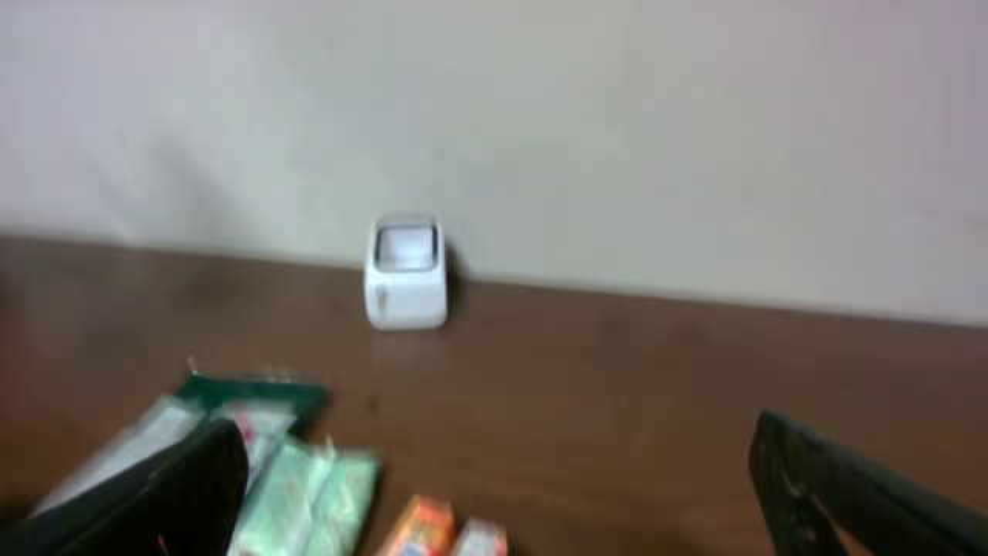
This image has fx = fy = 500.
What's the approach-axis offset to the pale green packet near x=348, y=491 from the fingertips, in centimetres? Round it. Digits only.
17
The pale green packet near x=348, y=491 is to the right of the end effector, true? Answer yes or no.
no
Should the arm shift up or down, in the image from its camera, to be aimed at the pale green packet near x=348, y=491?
down
